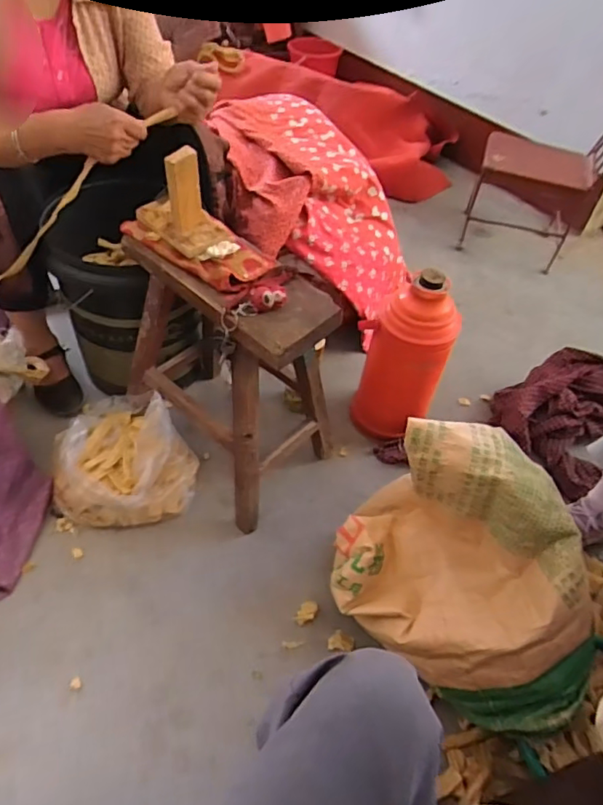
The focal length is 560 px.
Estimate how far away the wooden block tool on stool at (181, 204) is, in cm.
85.5
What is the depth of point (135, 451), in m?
1.01
